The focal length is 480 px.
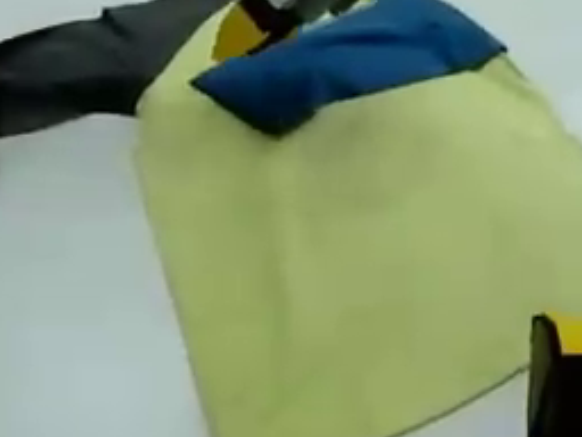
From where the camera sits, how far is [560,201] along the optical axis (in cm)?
32.8

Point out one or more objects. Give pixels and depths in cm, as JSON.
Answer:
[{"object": "garment", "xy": [392, 203], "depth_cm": 30.4}, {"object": "worktop", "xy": [48, 408], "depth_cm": 19.6}]

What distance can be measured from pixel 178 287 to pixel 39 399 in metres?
0.094

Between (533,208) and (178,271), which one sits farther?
(533,208)

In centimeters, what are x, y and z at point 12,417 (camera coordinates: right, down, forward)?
(-12.5, 10.2, 18.8)

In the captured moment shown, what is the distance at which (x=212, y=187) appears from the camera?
28.9 centimetres

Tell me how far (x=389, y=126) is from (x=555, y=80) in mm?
232

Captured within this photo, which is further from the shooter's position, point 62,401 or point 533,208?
point 533,208

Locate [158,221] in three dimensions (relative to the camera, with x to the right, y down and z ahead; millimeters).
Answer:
(-76, 3, 270)

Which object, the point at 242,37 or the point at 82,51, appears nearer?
the point at 242,37

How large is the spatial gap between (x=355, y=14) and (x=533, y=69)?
0.197 meters

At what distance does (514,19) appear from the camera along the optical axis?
50.8cm

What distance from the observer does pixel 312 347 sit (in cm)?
23.9

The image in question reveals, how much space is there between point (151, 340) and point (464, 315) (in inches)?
6.68

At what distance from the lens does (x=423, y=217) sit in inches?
11.81

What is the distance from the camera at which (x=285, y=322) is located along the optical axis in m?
0.246

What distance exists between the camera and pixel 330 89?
0.357 meters

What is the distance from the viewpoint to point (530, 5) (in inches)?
21.54
